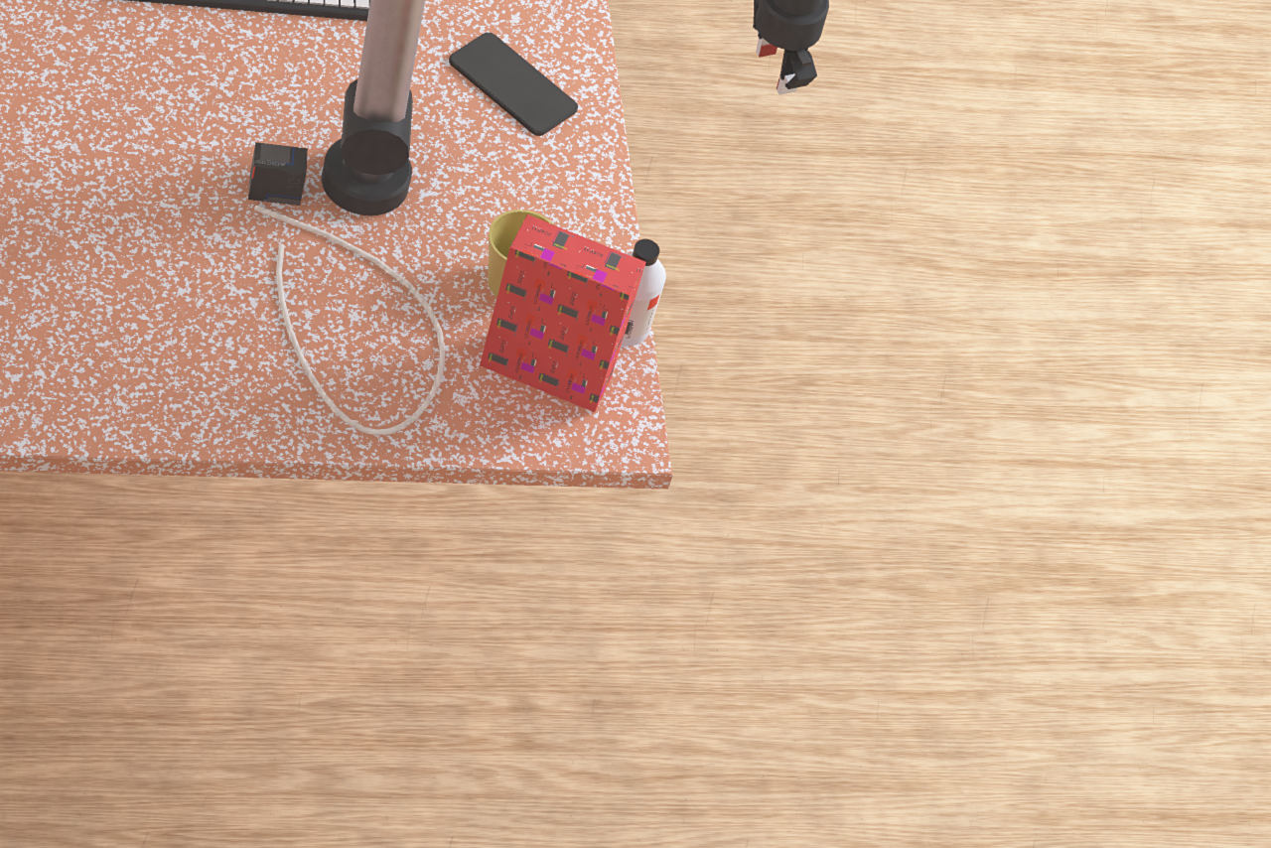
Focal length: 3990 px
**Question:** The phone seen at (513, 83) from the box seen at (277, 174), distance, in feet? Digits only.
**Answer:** 1.2

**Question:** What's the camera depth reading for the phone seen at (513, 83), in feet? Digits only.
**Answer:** 16.1

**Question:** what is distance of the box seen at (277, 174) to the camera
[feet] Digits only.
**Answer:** 15.3

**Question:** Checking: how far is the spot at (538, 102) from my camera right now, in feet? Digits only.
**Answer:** 16.0

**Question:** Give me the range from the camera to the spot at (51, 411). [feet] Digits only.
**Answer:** 14.7

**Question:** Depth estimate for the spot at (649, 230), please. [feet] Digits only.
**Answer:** 18.4

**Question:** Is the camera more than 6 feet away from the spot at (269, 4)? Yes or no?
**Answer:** Yes.

